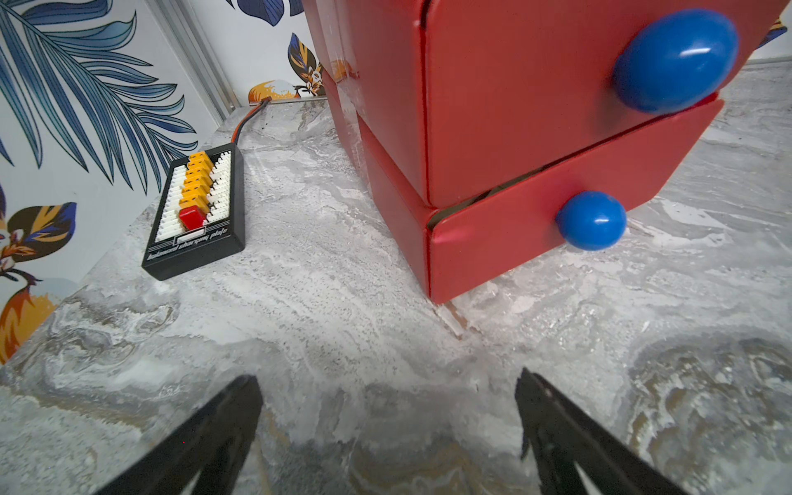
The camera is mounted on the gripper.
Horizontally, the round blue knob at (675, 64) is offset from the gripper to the right.
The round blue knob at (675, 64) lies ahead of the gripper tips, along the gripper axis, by 1.7 inches.
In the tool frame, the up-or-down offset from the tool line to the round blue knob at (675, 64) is 3.7 inches up.
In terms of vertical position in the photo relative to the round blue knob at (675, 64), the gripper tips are further down.
